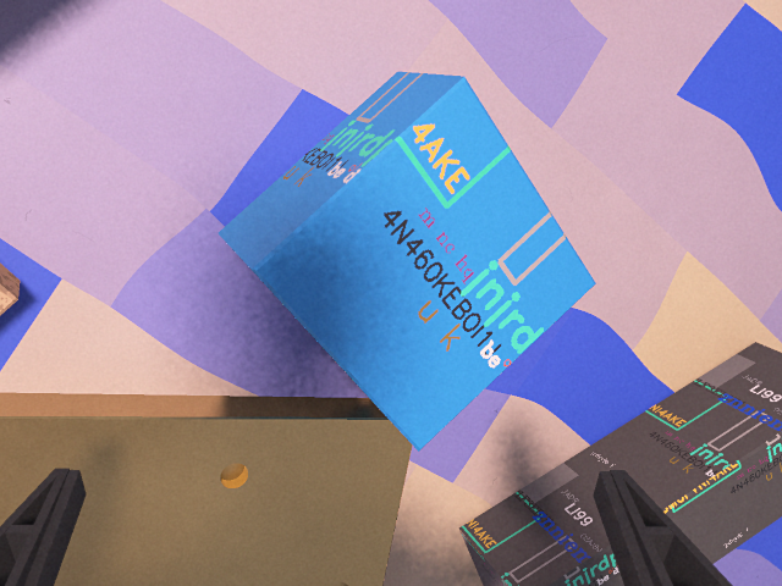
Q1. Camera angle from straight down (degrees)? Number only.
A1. 30

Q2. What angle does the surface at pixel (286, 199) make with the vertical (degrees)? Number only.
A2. 0

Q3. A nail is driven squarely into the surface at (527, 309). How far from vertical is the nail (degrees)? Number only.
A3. 0

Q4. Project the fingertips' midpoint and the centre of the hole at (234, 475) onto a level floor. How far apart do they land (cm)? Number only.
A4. 3.2

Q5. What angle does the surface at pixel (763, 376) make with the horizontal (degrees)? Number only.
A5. 90

